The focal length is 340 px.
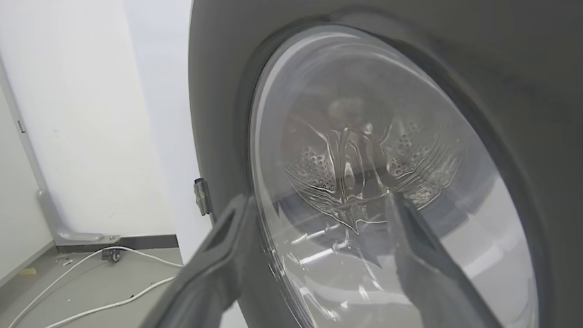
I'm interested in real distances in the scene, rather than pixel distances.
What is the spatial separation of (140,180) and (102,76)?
1.077 ft

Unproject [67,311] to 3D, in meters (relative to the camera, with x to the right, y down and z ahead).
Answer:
(-0.619, 0.409, 0.968)

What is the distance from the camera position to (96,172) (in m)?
1.154

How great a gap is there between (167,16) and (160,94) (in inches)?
3.51

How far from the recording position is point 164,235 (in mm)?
1220

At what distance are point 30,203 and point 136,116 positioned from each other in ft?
1.511

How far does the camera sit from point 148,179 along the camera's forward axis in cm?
114.8

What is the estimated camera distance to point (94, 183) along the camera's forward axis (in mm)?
1170

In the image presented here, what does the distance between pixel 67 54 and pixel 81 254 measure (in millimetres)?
676

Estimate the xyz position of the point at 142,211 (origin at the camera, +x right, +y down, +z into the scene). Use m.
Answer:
(-0.500, 0.161, 1.196)

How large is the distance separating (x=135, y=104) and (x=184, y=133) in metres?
0.692

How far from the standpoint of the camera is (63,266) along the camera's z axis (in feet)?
3.902

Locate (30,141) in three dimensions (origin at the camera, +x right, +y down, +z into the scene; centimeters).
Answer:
(-81.7, -6.9, 113.6)

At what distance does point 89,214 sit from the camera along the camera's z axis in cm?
121.1

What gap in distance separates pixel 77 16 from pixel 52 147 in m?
0.416

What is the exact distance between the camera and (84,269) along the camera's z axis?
3.808 feet

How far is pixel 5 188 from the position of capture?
1049 millimetres

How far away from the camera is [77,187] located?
1.179 m
